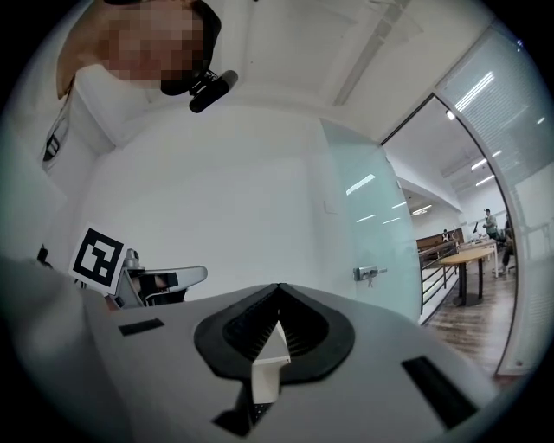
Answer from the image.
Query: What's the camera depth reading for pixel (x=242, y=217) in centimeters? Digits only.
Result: 72.9
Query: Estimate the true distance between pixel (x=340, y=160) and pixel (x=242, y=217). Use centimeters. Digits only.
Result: 83.6
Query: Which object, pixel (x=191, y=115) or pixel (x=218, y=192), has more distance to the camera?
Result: pixel (x=191, y=115)
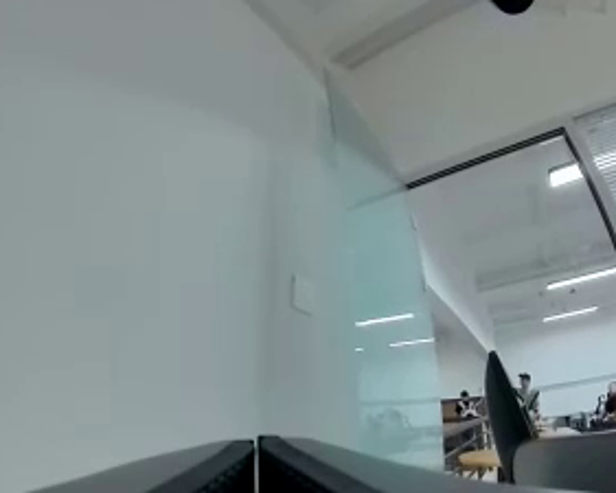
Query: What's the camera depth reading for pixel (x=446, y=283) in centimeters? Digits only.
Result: 347.3
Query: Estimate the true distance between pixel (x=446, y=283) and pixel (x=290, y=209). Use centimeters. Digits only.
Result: 303.3
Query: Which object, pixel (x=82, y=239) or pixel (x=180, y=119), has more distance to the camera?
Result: pixel (x=180, y=119)
